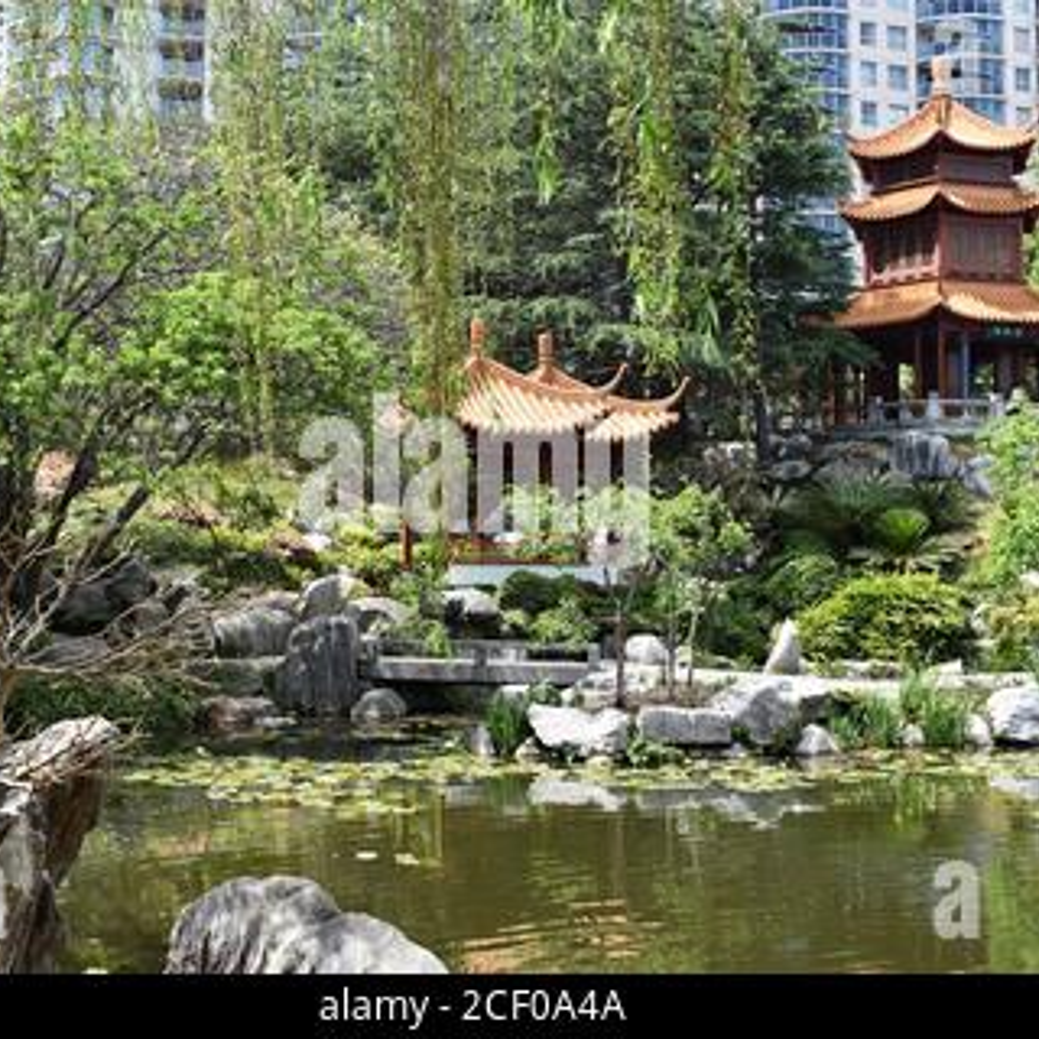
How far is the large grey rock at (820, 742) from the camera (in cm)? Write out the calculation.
Edge pixels: (794, 748), (840, 748)
Actual size ~ 35.7 cm
Size in the image = 840 - 794 = 46 px
Focal length ~ 1640 px
Depth = focal length * actual size / size in the image = 1640 * 35.7 / 46 = 1272.8 cm
